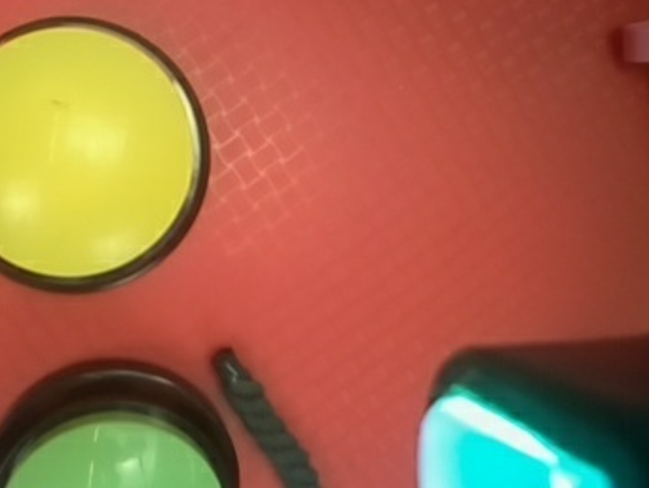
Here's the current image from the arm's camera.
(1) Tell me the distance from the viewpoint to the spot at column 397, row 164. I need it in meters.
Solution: Approximately 0.23 meters.
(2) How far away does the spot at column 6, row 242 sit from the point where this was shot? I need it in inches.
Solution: The spot at column 6, row 242 sits about 6 inches away.
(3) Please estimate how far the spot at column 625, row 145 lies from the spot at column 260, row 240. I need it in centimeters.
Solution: It comes to 15 centimeters.
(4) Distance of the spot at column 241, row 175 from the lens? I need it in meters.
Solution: Roughly 0.21 meters.
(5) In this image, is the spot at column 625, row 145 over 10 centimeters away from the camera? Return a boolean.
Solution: True
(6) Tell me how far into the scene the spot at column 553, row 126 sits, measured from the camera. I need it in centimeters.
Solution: It's roughly 25 centimeters from the lens.
